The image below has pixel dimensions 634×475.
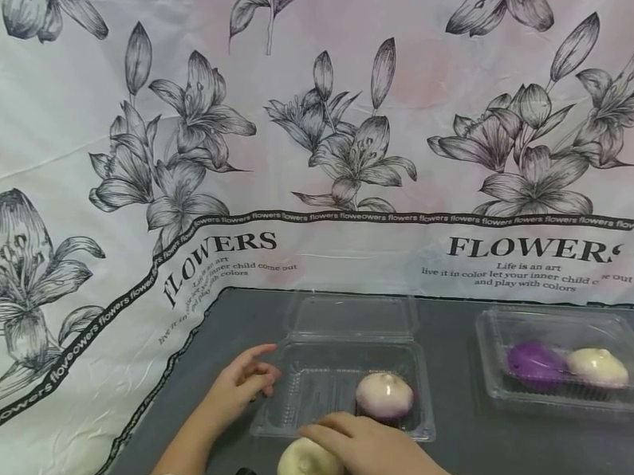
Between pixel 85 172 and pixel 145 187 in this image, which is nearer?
pixel 85 172

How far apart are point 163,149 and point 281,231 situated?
25.0 cm

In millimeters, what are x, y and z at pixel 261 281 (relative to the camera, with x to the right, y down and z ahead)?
(-112, 100, 798)

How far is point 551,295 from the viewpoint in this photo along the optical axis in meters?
0.693

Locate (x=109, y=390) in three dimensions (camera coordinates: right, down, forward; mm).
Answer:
(-247, 203, 474)

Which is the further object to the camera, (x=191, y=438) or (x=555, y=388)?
(x=555, y=388)

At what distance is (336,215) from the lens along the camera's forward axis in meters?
0.700

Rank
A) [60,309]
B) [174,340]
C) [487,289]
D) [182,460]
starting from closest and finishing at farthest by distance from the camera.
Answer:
[60,309] < [182,460] < [174,340] < [487,289]

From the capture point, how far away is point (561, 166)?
1.912ft

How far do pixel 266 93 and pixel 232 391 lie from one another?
465 millimetres

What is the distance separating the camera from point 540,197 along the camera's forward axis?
0.616 m

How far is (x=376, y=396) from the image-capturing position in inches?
19.82

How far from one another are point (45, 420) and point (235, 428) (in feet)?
0.731

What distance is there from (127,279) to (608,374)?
0.650 metres

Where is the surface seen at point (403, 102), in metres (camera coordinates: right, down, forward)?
(0.130, -0.224, 0.584)

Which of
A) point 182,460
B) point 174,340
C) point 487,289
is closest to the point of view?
point 182,460

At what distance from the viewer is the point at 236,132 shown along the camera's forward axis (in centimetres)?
62.0

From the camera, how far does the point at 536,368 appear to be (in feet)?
1.727

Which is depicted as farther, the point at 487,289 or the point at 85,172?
the point at 487,289

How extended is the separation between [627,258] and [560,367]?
10.48 inches

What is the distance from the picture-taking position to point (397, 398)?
0.500 meters

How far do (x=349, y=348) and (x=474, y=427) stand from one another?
0.218 metres

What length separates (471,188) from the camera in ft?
2.055
